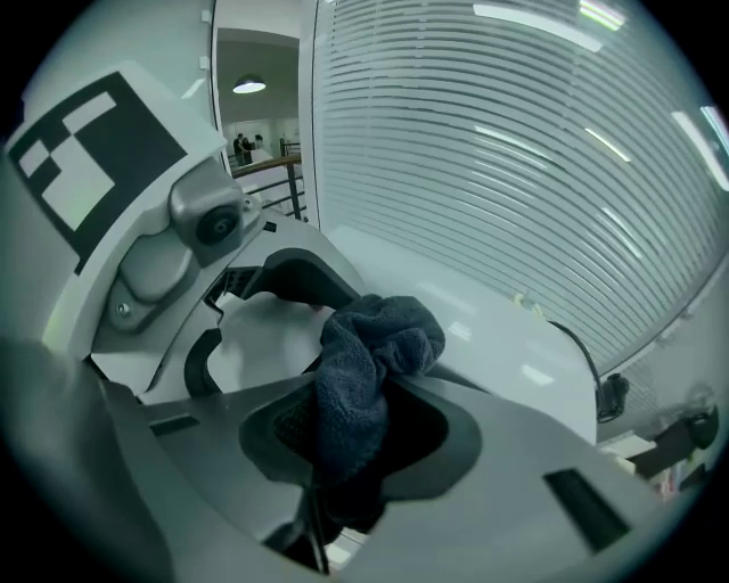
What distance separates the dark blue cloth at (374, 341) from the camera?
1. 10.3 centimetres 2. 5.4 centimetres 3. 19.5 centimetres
1
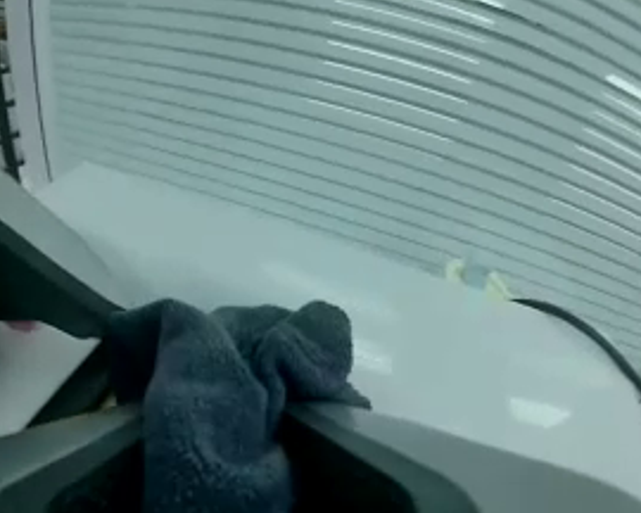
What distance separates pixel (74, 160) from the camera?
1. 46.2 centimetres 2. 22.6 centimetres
1
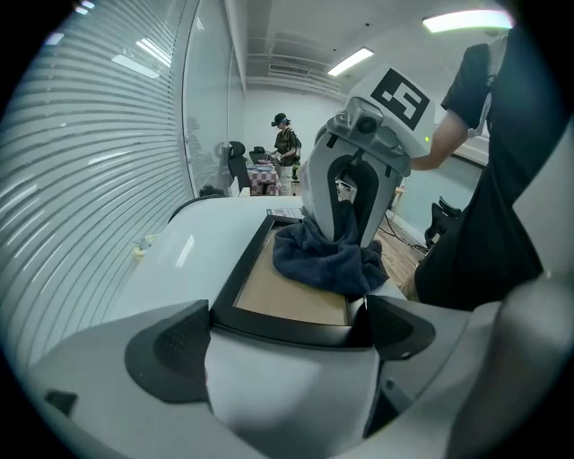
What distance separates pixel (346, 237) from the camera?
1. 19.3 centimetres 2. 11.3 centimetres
2
